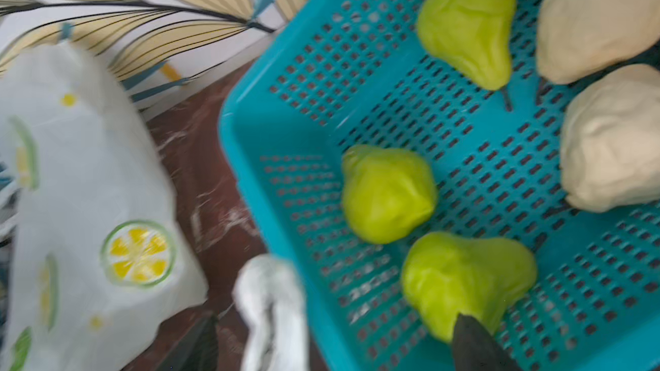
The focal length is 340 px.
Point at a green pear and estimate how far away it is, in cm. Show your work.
Pixel: (471, 277)
Opposite edges: (402, 283), (524, 294)
Size in the image = sqrt((524 - 402)^2 + (294 - 283)^2) = 122 px
True size ≈ 8.0 cm
Distance = focal length * true size / size in the image = 340 * 8.0 / 122 = 22.3 cm
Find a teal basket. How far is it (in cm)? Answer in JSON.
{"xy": [651, 273], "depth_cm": 16.3}
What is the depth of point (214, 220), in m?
0.404
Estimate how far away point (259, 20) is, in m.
0.422
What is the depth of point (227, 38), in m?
0.439
